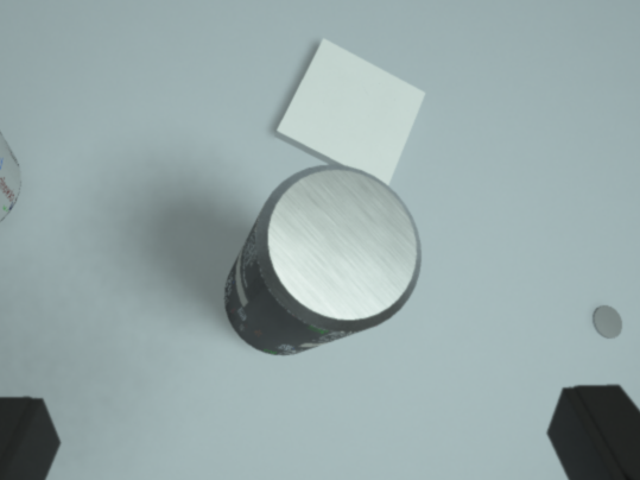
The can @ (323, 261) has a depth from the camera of 199 millimeters.
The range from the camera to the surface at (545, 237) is 378 millimeters.
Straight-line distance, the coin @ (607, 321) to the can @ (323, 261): 260 millimeters.
